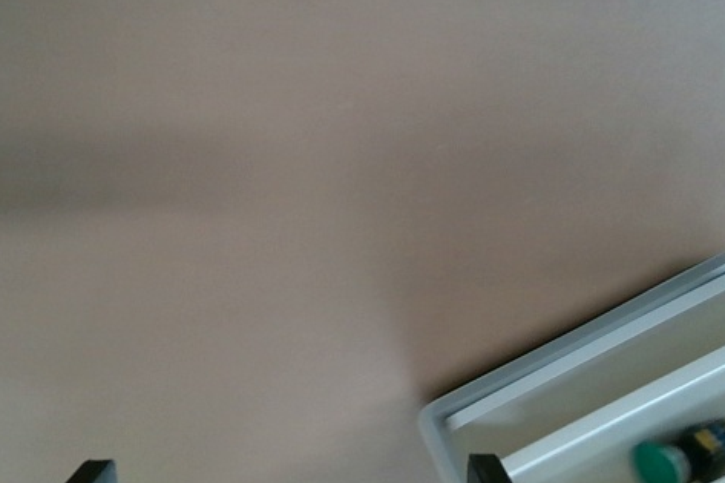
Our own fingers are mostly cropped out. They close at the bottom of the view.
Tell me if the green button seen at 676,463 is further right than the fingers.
Yes.
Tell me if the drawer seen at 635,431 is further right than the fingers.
Yes.
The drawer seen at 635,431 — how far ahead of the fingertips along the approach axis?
In the gripper's forward direction, the gap from the tips to the drawer seen at 635,431 measures 23.8 centimeters.
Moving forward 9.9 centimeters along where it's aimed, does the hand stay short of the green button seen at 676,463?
Yes.
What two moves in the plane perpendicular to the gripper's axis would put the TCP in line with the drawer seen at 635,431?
Aligning the claw with the drawer seen at 635,431 in the tool frame takes 22.0 centimeters right and 8.8 centimeters down.
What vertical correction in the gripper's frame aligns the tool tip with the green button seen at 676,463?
The up/down offset of the green button seen at 676,463 from the tool axis, in the tool frame, is 10.2 centimeters down.
